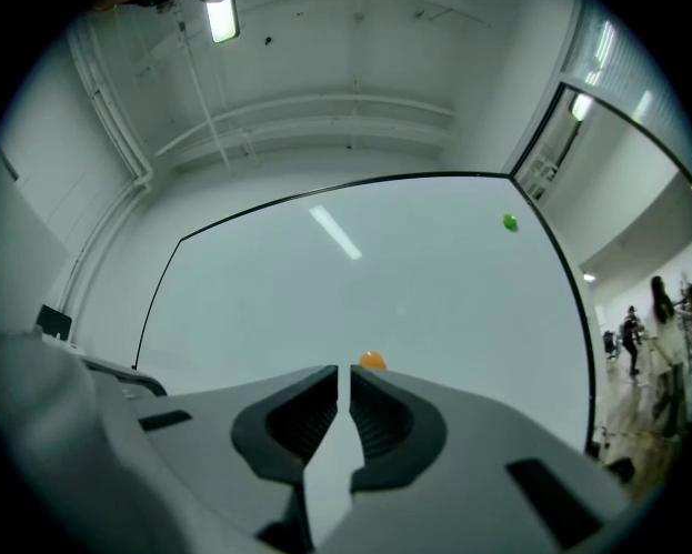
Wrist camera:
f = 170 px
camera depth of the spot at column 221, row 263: 37.2 centimetres
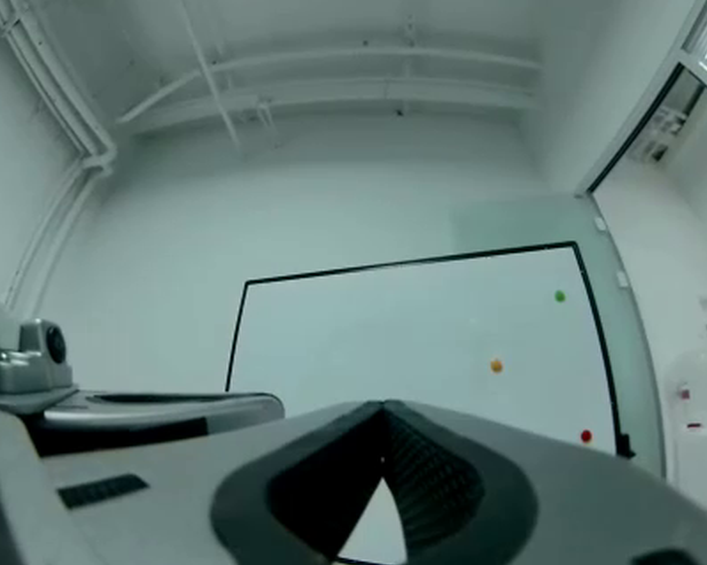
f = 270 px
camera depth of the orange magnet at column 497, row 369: 62.8 centimetres
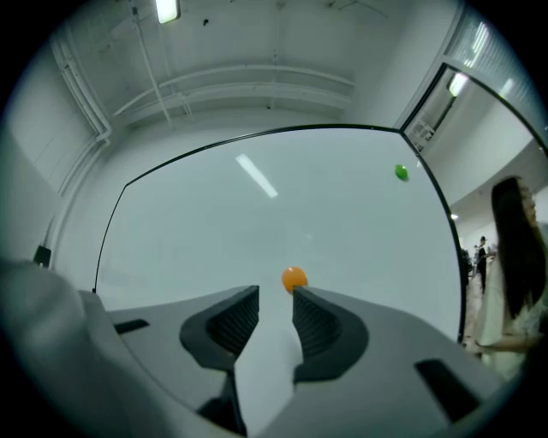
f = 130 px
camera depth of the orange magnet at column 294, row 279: 15.8 centimetres
